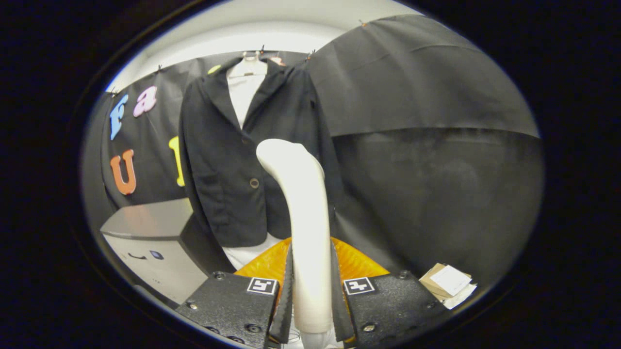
What's the range from the camera to pixel (279, 66)?
A: 14.4 inches B: 29.1 inches
-> A
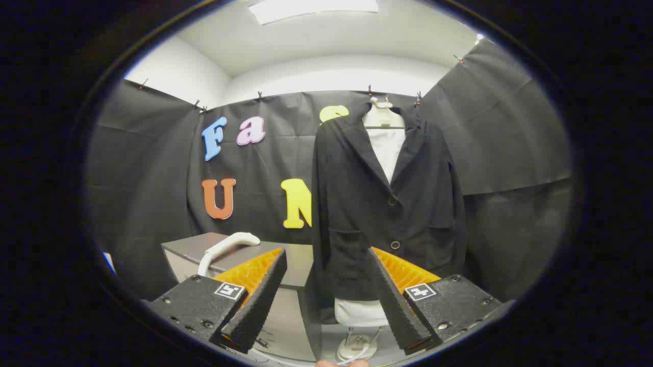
What's the range from the camera to pixel (451, 258)?
A: 23.4 inches B: 12.9 inches
-> B
